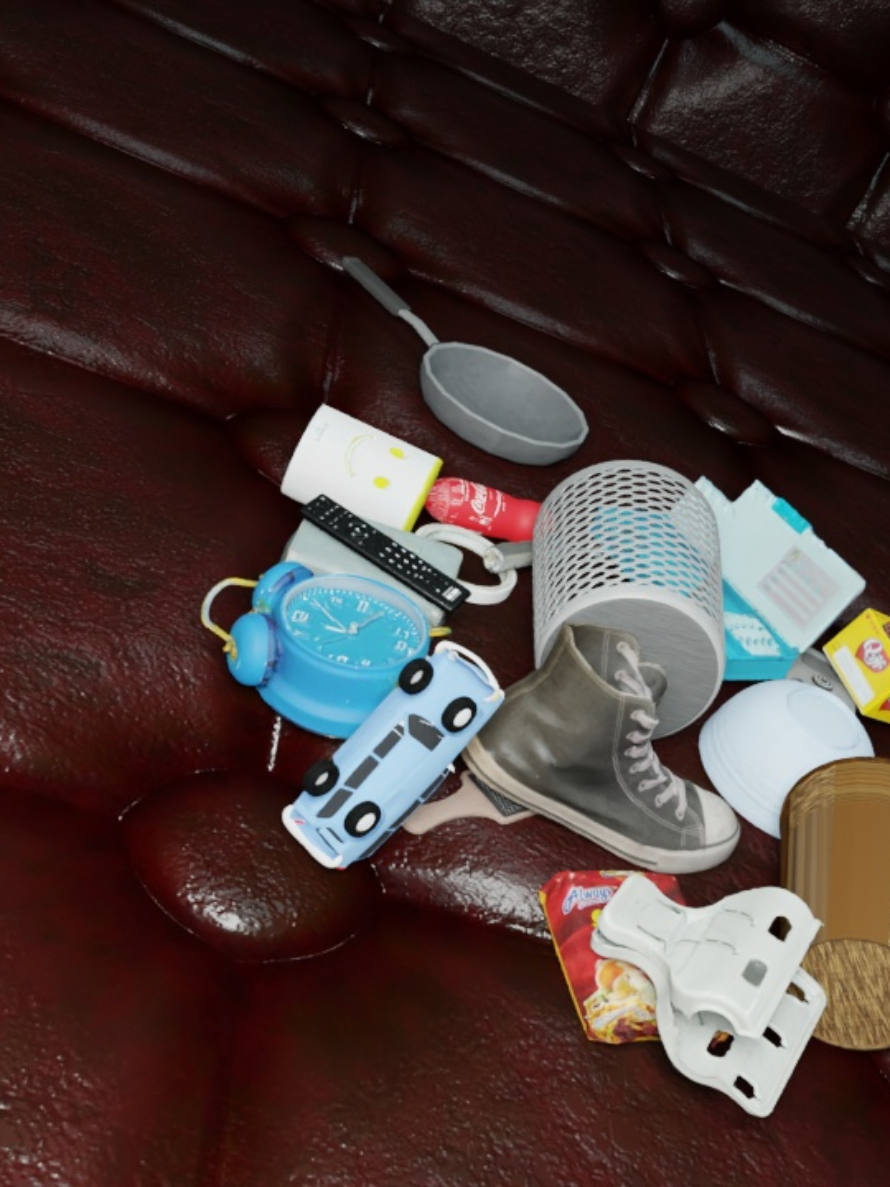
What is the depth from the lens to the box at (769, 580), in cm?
139.1
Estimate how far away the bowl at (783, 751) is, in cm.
121.0
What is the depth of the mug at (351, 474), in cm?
122.4
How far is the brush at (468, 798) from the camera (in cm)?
102.1
